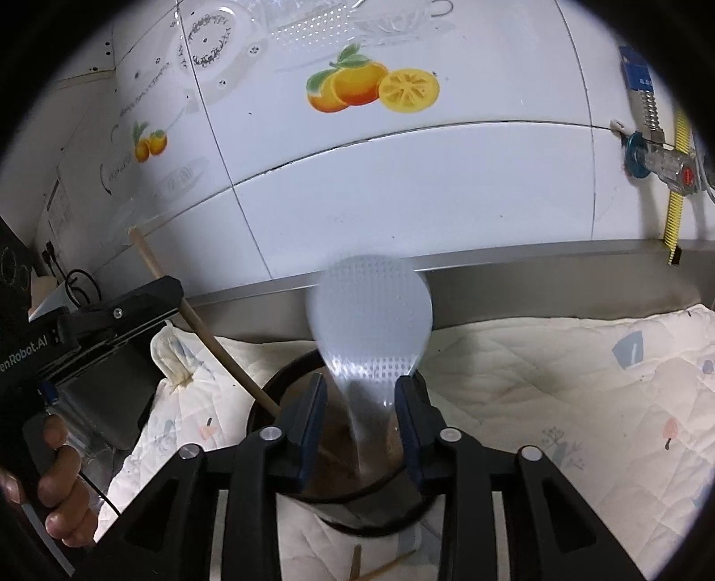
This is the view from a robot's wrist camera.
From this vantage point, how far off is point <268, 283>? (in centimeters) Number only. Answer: 28.0
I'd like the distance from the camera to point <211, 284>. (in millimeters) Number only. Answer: 309
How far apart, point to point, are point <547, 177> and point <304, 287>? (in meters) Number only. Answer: 0.239
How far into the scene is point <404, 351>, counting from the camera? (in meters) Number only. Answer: 0.133
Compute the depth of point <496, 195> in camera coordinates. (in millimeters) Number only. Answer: 190
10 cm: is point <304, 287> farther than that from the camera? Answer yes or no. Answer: yes
